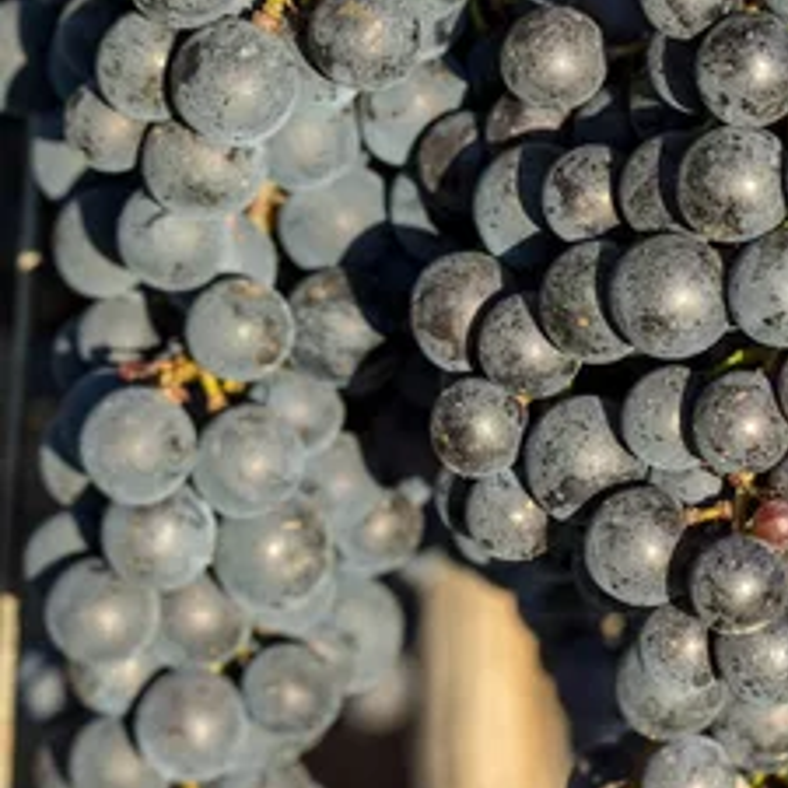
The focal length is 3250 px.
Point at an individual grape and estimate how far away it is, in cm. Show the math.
Pixel: (138, 446)
Endpoints: (103, 397), (169, 495)
Size in pixels = sqrt((169 - 103)^2 + (495 - 397)^2) = 118 px
Physical size: about 1.5 cm
Depth = focal length * physical size / size in pixels = 3250 * 1.5 / 118 = 41.3 cm
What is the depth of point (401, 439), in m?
0.431
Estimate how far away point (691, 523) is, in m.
0.377
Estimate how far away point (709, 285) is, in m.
0.364
